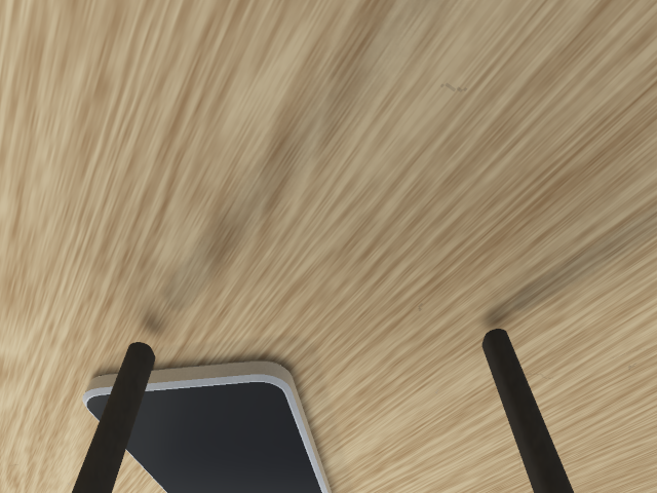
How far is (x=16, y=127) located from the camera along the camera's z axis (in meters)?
0.09

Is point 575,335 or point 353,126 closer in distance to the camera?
point 353,126

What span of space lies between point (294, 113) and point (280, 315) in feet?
0.21

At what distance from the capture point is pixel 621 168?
0.10 m

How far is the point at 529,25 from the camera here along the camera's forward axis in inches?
3.17

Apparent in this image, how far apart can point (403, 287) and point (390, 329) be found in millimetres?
19

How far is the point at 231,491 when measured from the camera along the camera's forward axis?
197 mm

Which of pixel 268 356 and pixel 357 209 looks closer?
pixel 357 209

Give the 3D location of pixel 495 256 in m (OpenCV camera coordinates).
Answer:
(0.045, 0.003, 0.117)

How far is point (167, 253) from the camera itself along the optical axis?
11.6 centimetres

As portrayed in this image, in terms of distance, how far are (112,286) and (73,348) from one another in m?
0.04

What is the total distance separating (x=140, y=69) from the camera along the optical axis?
8.5 centimetres

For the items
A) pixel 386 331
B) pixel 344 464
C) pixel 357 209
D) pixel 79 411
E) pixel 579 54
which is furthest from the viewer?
pixel 344 464

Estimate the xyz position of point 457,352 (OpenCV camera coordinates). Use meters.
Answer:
(0.043, 0.035, 0.145)

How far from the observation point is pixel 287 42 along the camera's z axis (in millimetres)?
82

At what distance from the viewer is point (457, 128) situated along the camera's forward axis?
9.4 cm

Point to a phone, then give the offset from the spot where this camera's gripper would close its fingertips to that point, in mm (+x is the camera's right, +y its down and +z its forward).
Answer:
(221, 429), offset (-37, 38, 31)

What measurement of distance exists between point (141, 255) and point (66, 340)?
5.0 cm
